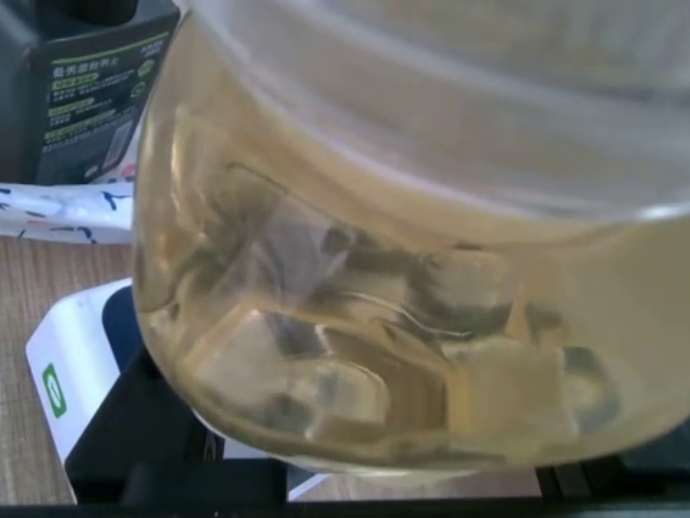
Question: Of pixel (127,120) and pixel (69,376), which has the smaller depth?
Answer: pixel (69,376)

Question: I'm wondering how far pixel (5,102) is from pixel (127,120).
Answer: 0.052 meters

Question: Is pixel (99,133) or pixel (86,359) the nearer one?
Answer: pixel (86,359)

Question: How far into the scene is pixel (5,102), counting from the camera?
Answer: 0.155 meters

Question: For this image, determine the depth of pixel (98,143).
Answer: 0.201 meters

Question: Depth to pixel (61,276), please.
Answer: 0.203 meters

